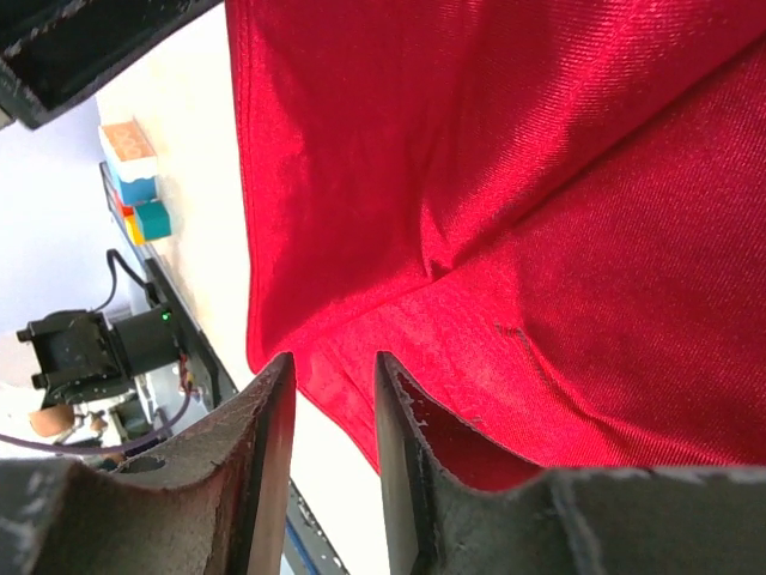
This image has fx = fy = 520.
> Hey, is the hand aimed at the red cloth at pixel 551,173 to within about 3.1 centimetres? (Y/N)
N
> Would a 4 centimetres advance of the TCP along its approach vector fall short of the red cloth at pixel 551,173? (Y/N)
N
